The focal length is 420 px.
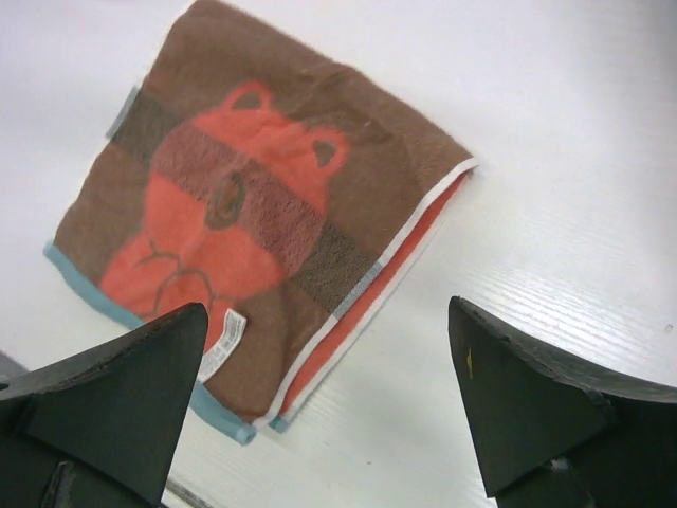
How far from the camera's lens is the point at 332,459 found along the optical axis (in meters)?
0.275

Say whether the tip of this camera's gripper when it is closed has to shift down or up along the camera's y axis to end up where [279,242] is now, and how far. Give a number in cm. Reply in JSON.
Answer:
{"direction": "up", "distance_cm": 2.9}

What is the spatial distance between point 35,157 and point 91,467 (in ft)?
1.239

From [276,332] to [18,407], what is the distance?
8.98 inches

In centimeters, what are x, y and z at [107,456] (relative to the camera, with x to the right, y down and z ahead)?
(-4.9, 4.2, 8.7)

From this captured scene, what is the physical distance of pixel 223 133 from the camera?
32.6 cm

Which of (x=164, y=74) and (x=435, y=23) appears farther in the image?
(x=164, y=74)

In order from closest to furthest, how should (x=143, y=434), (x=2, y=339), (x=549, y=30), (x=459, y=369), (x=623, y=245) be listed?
1. (x=143, y=434)
2. (x=459, y=369)
3. (x=623, y=245)
4. (x=549, y=30)
5. (x=2, y=339)

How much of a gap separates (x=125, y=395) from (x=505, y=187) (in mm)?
256

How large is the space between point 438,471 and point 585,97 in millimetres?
263

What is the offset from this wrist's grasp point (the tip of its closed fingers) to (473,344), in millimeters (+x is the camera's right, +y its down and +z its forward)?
(44, 6, -27)

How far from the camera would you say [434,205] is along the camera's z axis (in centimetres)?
28.5

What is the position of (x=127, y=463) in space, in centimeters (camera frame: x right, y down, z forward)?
(-4.9, 4.7, 9.4)

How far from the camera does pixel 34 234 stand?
1.146 feet

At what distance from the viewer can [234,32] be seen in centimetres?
32.5

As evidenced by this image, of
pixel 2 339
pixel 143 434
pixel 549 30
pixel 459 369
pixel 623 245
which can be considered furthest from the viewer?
pixel 2 339

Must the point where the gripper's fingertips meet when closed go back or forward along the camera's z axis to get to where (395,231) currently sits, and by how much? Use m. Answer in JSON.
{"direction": "forward", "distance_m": 0.135}

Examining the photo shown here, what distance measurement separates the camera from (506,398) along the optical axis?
0.098 metres

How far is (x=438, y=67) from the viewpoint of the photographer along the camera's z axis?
0.986 feet

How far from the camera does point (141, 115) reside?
345 mm

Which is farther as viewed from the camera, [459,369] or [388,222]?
[388,222]

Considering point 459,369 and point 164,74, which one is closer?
point 459,369

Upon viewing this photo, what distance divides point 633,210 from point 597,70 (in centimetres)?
9.8

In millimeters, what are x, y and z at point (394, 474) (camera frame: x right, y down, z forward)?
(34, 139, 266)

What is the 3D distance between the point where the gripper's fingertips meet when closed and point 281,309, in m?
0.149

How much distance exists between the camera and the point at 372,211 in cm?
29.0

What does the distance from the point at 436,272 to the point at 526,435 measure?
196 millimetres
